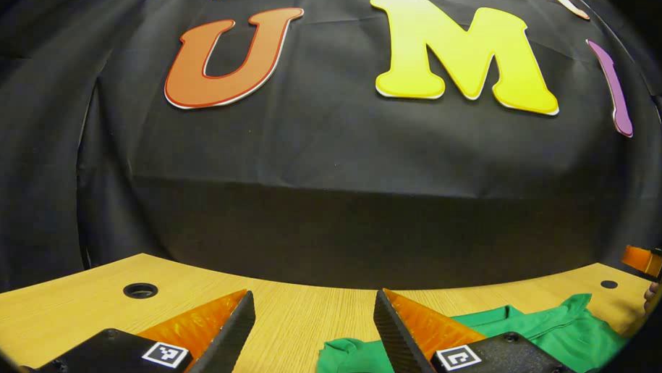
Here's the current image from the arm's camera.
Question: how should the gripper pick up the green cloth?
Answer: pinch a raised fold between the fingers and lift it slowly so it doesn't slip.

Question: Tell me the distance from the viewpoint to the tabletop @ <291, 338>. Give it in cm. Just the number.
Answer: 19.9

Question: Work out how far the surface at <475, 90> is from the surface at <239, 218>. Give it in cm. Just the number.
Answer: 42.1

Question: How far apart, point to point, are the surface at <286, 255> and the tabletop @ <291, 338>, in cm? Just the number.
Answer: 13.4

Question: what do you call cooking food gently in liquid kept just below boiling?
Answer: simmering

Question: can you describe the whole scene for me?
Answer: a gripper with orange and black fingers and square black-and-white markers is held over a light wood table. a crumpled green cloth lies on the right side of the table. behind it hangs a black sheet decorated with large letters, including an orange u and a yellow m.

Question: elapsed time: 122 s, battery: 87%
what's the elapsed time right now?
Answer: 122 seconds

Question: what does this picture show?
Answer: a two-fingered gripper reaches over a light wooden table with a green cloth on it, in front of a black backdrop with big colorful letters.

